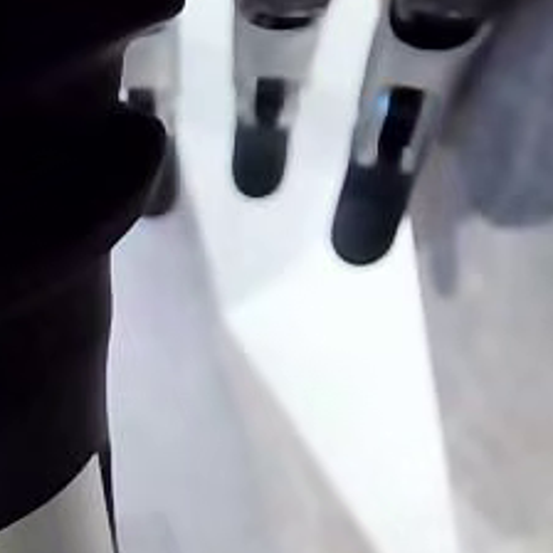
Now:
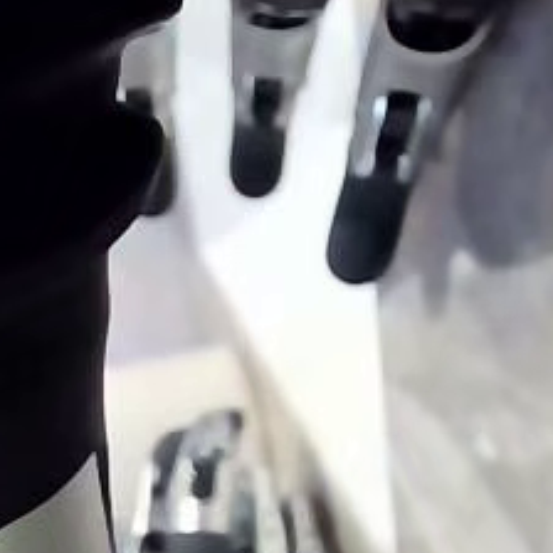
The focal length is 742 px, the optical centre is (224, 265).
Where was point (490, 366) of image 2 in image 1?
out of view
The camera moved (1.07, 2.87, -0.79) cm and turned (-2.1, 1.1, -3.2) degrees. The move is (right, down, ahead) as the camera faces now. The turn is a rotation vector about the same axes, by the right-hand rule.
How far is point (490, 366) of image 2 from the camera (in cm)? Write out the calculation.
In image 1: out of view, so can't triangulate
Estimated depth ≈ 17.1 cm
